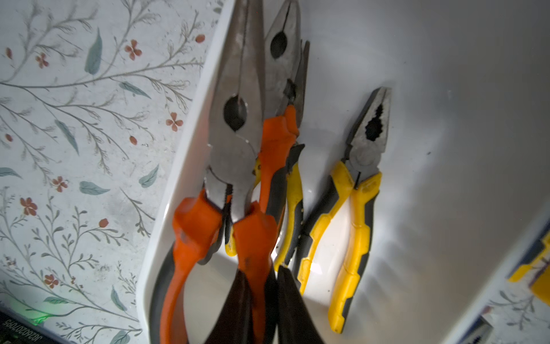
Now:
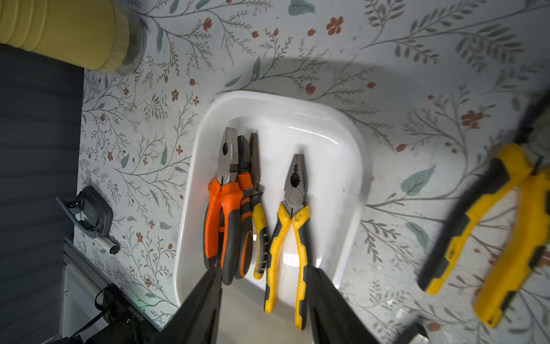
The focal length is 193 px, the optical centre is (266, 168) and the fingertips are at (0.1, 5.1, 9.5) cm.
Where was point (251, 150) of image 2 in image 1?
[304, 64]
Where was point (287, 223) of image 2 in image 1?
[348, 194]
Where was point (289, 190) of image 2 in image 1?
[361, 144]
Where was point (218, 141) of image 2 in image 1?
[261, 26]
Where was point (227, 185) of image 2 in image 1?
[271, 121]
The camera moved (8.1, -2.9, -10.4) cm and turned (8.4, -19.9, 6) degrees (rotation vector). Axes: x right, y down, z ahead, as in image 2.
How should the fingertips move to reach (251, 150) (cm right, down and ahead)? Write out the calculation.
In image 1: (304, 64)
Lens distortion: small
With the camera's turn undone = (304, 64) rotated by (-8.4, 19.9, -6) degrees = (365, 81)
Parallax in x = 365 − 251 = 114 px
Pixels from centre = 365 − 266 = 99 px
Depth = (focal length × move right − pixels from centre × move ahead) ÷ parallax = (193 × 8.1 − 99 × (-10.4)) ÷ 114 = (1563.3 − (-1029.6)) ÷ 114 = 2592.9 ÷ 114 = 22.7 cm
Right of the camera = (x − centre x) × depth ÷ focal length = (251 − 266) × 22.7 ÷ 193 = -1.8 cm
Down from the camera = (y − centre y) × depth ÷ focal length = (150 − 168) × 22.7 ÷ 193 = -2.1 cm
Offset = (right, down, depth) − fingertips = (-1.8, -2.1, 22.7) − (0.1, 5.1, 9.5) = (-1.9, -7.2, 13.2) cm
Between the fingers? no
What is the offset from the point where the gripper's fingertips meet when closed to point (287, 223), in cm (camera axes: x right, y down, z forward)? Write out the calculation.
In image 1: (348, 194)
Lens distortion: small
With the camera's turn undone = (348, 194) rotated by (-8.4, 19.9, -6) degrees = (456, 219)
Parallax in x = 456 − 287 = 169 px
Pixels from centre = 456 − 266 = 190 px
Depth = (focal length × move right − pixels from centre × move ahead) ÷ parallax = (193 × 8.1 − 190 × (-10.4)) ÷ 169 = (1563.3 − (-1976)) ÷ 169 = 3539.3 ÷ 169 = 20.9 cm
Right of the camera ≈ 2.3 cm
Down from the camera ≈ 5.6 cm
Offset = (right, down, depth) − fingertips = (2.3, 5.6, 20.9) − (0.1, 5.1, 9.5) = (2.2, 0.5, 11.4) cm
Between the fingers? no
